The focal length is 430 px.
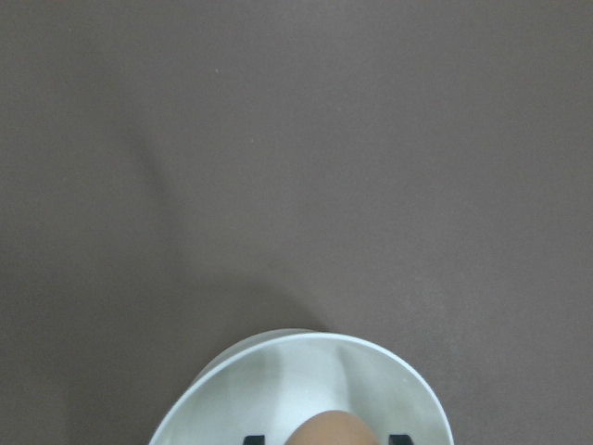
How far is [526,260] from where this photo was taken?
23.9 cm

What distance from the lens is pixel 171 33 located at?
0.190 metres

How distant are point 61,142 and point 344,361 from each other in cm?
15.4

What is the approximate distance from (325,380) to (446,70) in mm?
165

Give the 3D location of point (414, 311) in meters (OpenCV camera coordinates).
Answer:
(0.061, 0.045, 0.224)

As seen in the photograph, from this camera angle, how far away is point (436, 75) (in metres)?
0.222

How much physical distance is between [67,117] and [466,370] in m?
0.232

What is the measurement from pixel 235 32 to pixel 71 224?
11.2 cm

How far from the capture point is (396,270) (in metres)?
0.221

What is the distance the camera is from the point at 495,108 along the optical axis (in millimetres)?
231

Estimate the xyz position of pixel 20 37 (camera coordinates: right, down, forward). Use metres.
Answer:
(-0.114, -0.077, 0.176)

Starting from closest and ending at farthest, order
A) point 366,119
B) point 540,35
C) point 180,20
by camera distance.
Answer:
point 180,20, point 366,119, point 540,35

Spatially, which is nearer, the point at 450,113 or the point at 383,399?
the point at 383,399

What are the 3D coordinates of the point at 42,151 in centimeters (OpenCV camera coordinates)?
(-10.7, -3.1, 18.0)

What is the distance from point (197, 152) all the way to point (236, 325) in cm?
8.2

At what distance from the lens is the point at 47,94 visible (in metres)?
0.180

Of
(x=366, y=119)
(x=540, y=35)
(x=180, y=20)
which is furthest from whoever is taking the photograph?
(x=540, y=35)

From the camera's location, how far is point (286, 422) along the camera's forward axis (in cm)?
19.3

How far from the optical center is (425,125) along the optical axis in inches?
8.72

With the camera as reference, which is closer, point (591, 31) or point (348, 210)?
point (348, 210)

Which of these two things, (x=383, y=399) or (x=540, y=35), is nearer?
(x=383, y=399)

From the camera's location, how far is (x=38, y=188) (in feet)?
0.592

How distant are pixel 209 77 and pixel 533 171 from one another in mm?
179
